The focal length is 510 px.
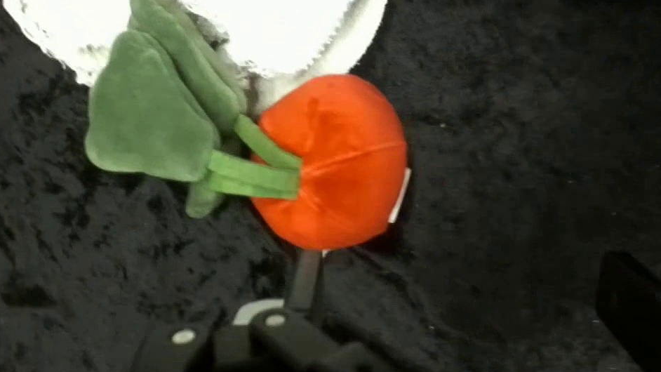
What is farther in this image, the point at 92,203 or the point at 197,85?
the point at 92,203

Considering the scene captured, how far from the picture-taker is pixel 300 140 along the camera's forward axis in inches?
8.82

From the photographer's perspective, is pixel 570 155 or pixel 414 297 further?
pixel 414 297

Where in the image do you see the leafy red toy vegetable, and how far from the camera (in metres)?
[331, 163], 0.219 metres

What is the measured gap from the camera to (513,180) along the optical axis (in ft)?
0.890

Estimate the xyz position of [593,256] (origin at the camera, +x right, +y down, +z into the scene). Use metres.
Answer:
(0.141, 0.038, 0.266)

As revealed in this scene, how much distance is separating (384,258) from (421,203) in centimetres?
3.9

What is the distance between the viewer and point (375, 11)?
0.909ft

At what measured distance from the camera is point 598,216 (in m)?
0.262

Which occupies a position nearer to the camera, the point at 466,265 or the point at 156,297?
the point at 466,265

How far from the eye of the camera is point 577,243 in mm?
267

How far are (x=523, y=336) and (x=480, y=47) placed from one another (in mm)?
161

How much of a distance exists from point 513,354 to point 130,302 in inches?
9.56

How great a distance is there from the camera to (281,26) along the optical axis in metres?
0.281

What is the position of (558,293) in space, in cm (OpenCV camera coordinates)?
(12.5, 5.9, 27.4)

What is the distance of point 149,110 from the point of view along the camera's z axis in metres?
0.229

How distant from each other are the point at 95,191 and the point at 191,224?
0.068 m

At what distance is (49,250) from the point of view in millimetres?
355
